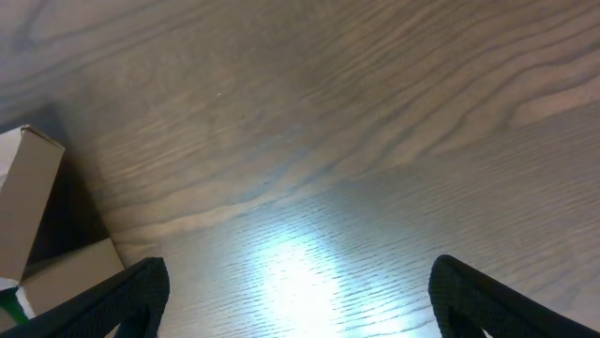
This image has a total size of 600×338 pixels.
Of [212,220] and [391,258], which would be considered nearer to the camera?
[391,258]

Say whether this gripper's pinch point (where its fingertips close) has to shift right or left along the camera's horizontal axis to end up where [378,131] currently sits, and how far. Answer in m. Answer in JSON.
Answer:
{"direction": "right", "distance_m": 0.073}

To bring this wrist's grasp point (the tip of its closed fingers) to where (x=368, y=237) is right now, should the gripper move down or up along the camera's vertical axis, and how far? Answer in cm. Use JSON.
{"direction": "down", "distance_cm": 3.2}

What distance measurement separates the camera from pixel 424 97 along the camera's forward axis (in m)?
0.264

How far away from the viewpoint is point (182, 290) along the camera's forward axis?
335 mm

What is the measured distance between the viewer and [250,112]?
0.288 metres

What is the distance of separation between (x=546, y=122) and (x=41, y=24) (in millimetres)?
480

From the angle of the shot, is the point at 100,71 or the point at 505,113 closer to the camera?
the point at 505,113

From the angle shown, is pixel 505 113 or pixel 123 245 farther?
pixel 123 245

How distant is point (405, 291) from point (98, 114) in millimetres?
358

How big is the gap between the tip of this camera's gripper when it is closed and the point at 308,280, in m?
0.231

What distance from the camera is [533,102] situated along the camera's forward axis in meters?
0.252

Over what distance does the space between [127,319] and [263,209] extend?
0.743 feet

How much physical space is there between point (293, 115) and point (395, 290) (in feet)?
0.650

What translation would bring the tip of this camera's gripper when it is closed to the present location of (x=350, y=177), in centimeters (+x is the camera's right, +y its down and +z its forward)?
(5.0, -2.5, 19.1)

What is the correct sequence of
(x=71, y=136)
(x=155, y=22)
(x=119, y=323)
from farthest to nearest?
1. (x=71, y=136)
2. (x=155, y=22)
3. (x=119, y=323)

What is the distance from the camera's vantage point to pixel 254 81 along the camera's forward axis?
0.926ft

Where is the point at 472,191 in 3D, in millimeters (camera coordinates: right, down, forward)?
(158, 21, 272)

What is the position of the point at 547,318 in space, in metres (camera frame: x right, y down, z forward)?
(0.047, 0.029, 0.057)

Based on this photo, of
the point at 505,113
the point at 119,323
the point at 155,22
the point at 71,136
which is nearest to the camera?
the point at 119,323

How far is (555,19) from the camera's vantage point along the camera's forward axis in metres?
0.239

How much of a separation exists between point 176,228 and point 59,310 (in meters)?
0.275

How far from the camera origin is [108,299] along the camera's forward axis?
0.068 meters

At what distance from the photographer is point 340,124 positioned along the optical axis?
278mm

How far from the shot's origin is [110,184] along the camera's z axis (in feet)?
1.064

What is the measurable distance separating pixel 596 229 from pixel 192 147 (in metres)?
0.374

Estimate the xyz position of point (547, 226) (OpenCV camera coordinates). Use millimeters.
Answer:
(223, 53, 268)
